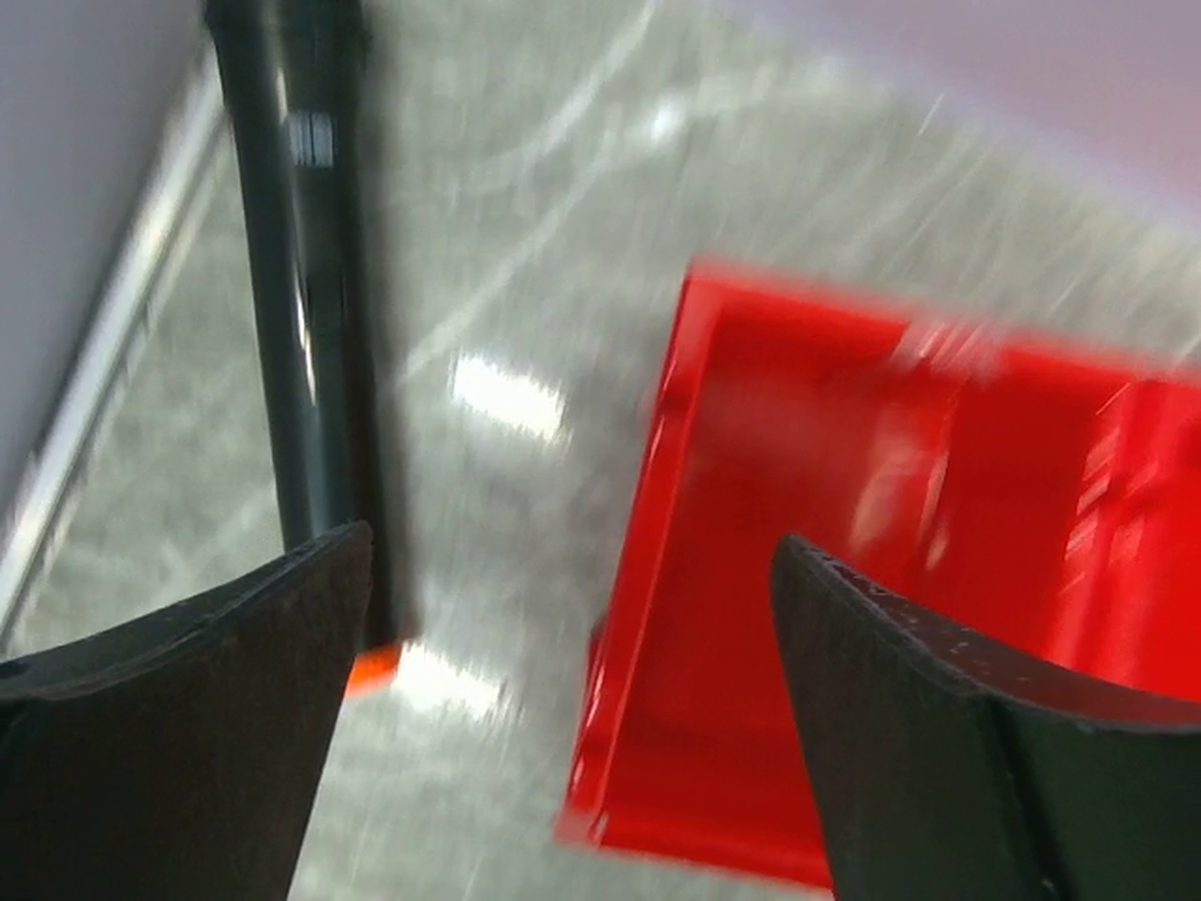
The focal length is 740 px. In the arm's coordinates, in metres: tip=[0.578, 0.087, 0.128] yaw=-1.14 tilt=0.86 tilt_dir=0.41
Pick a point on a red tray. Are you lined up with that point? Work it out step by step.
Red tray: pixel (1006, 477)
Going straight down, the gripper lands at: (574, 499)
Error right in the image ≈ 0.129 m
Error up in the image ≈ 0.011 m
Image right, in the arm's axes = (cos(yaw), sin(yaw)) = (cos(-1.14), sin(-1.14)) = (0.418, -0.909)
Image up, in the arm's axes = (-sin(yaw), cos(yaw)) = (0.909, 0.418)
Move = error right × image right + error up × image up = 0.129 × (0.418, -0.909) + 0.011 × (0.909, 0.418) = (0.064, -0.113) m
New position = tip + move = (0.578, 0.087) + (0.064, -0.113) = (0.642, -0.026) m
Distance to move = √(0.064² + (-0.113)²) = 0.130 m
Lined up (within 0.02 m)? 0.130 ≥ 0.02, so no
